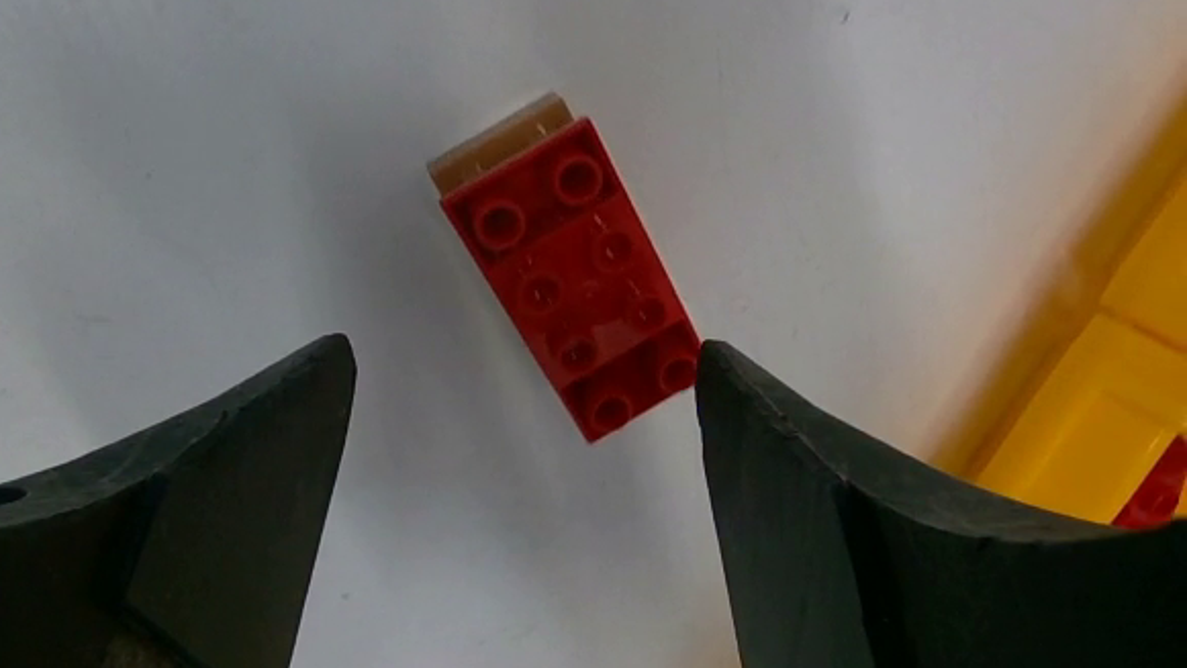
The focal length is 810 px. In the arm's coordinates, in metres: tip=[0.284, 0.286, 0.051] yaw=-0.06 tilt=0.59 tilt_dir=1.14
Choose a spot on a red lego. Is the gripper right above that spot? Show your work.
Red lego: pixel (548, 223)
Where the gripper would land: (514, 339)
Error right in the picture ≈ 0.007 m
Error up in the picture ≈ 0.023 m
Picture right, in the arm's axes = (cos(yaw), sin(yaw)) = (cos(-0.06), sin(-0.06)) = (0.998, -0.060)
Picture up, in the arm's axes = (-sin(yaw), cos(yaw)) = (0.060, 0.998)
Move = error right × picture right + error up × picture up = 0.007 × (0.998, -0.060) + 0.023 × (0.060, 0.998) = (0.008, 0.023) m
New position = tip + move = (0.284, 0.286) + (0.008, 0.023) = (0.292, 0.309) m
Distance to move = √(0.008² + 0.023²) = 0.024 m
Lined up (within 0.02 m)? 0.024 ≥ 0.02, so no
